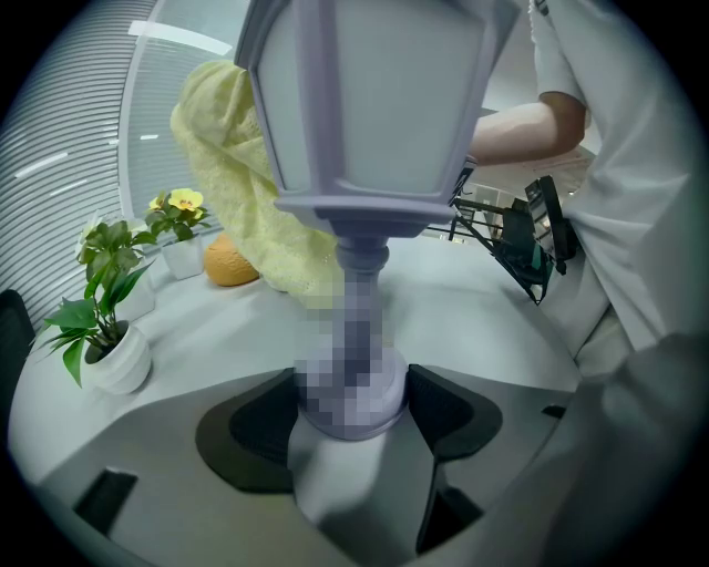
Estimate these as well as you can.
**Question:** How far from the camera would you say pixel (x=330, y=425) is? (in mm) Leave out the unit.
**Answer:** 71

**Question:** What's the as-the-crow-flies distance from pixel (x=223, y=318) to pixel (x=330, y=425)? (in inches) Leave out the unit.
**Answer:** 6.3

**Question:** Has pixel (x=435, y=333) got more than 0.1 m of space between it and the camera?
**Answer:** Yes.

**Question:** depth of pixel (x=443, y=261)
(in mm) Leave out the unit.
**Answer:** 333

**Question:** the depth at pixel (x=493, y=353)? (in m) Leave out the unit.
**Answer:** 0.123

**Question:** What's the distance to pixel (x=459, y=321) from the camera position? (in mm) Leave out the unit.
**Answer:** 165

